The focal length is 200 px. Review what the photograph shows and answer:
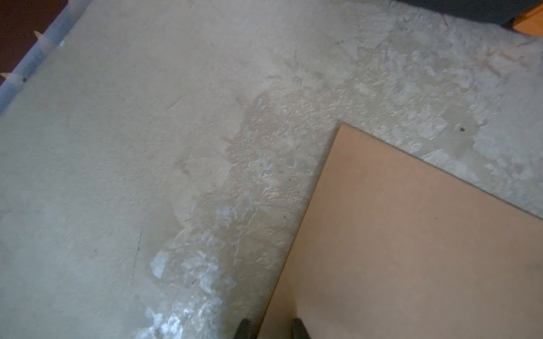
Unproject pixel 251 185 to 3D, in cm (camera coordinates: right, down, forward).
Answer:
(-1.0, 0.8, 10.2)

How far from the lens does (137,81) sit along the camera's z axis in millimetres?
107

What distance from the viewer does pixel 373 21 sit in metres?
0.116

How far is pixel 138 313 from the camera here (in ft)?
0.311

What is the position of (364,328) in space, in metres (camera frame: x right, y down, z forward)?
(0.045, 0.072, 0.096)

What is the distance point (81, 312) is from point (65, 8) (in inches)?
5.72

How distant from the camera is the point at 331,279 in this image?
99mm

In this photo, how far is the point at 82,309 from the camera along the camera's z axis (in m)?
0.094

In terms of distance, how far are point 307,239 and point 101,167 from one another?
106 millimetres

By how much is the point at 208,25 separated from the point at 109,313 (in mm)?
142

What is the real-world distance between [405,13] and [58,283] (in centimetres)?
22.2

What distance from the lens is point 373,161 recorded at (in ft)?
0.350

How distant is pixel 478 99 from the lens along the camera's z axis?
111 millimetres

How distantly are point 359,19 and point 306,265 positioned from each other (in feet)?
0.424

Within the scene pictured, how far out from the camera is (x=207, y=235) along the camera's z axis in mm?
99

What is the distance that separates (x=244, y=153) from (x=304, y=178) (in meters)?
0.033

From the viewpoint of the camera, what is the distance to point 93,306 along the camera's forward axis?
9.5cm

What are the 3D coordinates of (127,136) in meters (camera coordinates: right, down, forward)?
(-0.072, -0.015, 0.104)
